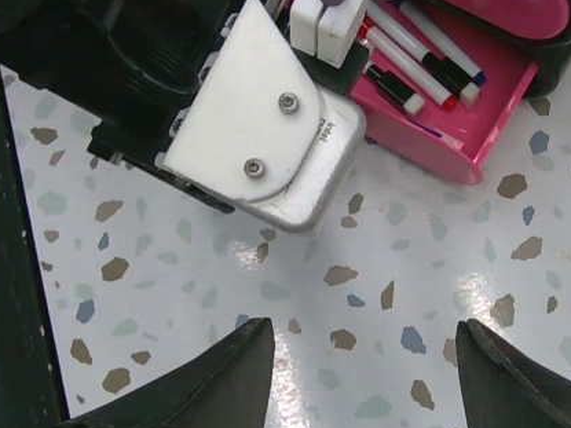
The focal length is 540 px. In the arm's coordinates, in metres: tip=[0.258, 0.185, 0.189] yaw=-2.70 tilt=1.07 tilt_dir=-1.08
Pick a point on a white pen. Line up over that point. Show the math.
White pen: at (431, 30)
Where the gripper would land: (391, 352)
Offset right in the picture ≈ 0.027 m
Offset up in the picture ≈ 0.192 m
Picture right, in the arm's axes = (cos(yaw), sin(yaw)) = (cos(-2.70), sin(-2.70)) = (-0.904, -0.427)
Picture up, in the arm's axes = (-sin(yaw), cos(yaw)) = (0.427, -0.904)
Move = offset right × picture right + offset up × picture up = 0.027 × (-0.904, -0.427) + 0.192 × (0.427, -0.904) = (0.058, -0.185) m
New position = tip + move = (0.258, 0.185) + (0.058, -0.185) = (0.316, 0.000) m
Distance to move = √(0.058² + (-0.185)²) = 0.194 m
Lined up to begin with (within 0.02 m)? 0.194 ≥ 0.02, so no
